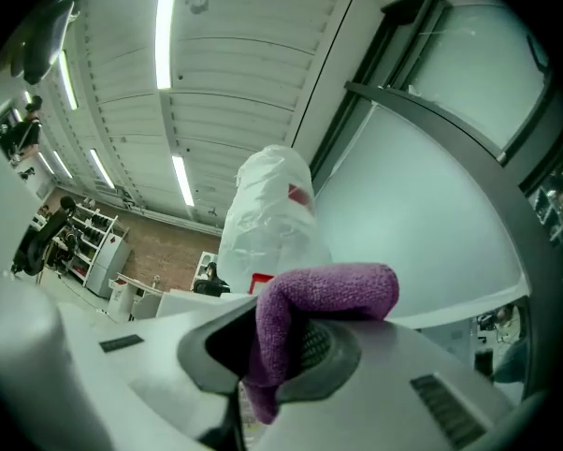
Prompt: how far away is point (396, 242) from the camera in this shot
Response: Approx. 512 millimeters.

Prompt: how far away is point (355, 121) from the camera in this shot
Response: Approx. 1040 millimeters.

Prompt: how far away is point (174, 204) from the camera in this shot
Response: Approx. 3063 millimeters.

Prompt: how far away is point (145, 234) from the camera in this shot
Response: Approx. 2900 millimeters.

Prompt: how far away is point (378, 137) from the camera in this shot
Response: Approx. 696 millimeters.

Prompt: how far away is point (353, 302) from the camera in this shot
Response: Approx. 66 millimeters.

